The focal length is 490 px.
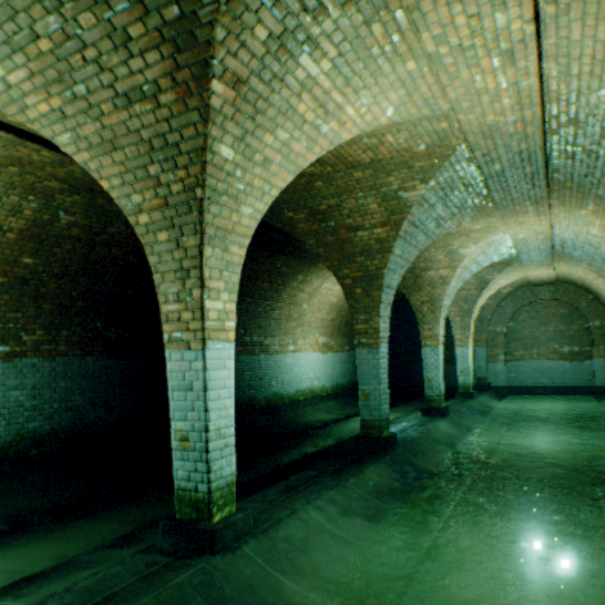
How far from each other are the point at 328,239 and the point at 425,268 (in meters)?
4.92

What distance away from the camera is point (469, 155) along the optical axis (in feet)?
23.3

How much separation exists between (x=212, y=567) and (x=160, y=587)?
489mm

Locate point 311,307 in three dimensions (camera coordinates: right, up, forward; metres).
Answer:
(0.26, -0.24, 17.14)

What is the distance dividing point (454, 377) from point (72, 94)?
21338mm

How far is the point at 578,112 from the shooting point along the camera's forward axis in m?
5.91

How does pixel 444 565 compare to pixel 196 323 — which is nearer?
pixel 196 323

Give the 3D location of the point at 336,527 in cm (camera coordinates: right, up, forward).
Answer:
(36, -251, 523)

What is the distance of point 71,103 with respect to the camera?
4.12 m

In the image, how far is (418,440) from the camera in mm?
9734

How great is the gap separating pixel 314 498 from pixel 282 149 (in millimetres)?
3908

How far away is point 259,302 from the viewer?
46.5ft

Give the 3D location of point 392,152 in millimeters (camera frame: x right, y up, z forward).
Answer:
(1169, 1947, 6859)

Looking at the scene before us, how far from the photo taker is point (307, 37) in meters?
3.98

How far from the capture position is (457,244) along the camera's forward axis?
39.3ft

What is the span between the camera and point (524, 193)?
8.63m

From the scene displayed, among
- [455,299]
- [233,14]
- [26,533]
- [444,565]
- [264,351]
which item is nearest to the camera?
[233,14]

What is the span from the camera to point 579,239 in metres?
12.2

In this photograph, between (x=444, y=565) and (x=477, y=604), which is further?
(x=444, y=565)

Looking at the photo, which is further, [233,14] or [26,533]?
[26,533]

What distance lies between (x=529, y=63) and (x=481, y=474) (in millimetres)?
6514

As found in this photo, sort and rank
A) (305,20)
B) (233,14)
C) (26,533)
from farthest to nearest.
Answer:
(26,533) → (305,20) → (233,14)

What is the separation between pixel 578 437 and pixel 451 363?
1093 centimetres
